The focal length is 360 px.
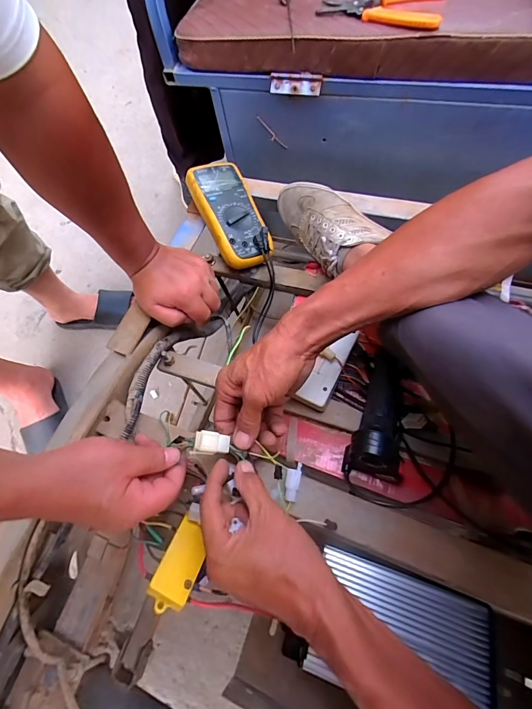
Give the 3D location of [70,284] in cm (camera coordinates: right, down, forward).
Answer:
(-57.9, -21.3, 103.9)

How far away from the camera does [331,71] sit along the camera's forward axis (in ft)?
1.428

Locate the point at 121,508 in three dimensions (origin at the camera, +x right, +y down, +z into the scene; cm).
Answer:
(-12.4, 12.7, 32.5)

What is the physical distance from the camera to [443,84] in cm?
41.1

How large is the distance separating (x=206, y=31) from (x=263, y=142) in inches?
6.65

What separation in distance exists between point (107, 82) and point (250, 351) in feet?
5.367

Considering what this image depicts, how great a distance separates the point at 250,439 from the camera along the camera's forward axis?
0.382m

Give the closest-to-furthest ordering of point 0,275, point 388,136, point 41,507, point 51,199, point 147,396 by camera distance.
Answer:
point 41,507 → point 51,199 → point 388,136 → point 0,275 → point 147,396

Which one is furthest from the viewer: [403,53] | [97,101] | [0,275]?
[97,101]

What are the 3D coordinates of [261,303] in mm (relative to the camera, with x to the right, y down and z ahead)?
(-10, -109, 728)

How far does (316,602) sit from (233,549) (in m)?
0.072

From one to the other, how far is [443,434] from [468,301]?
173 mm

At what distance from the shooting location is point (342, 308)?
13.23 inches

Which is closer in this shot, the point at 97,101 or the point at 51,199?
the point at 51,199

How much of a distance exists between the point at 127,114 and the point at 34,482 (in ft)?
4.914

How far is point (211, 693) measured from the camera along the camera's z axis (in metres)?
0.738

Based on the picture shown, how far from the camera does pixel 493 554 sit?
0.358 m

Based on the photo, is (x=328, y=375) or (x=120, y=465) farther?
(x=328, y=375)

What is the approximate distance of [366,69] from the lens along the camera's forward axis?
0.422 m

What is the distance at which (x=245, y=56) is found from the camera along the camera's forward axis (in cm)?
45.0

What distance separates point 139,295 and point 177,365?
0.359 ft

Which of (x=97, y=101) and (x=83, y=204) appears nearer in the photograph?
(x=83, y=204)

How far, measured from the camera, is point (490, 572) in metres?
0.351
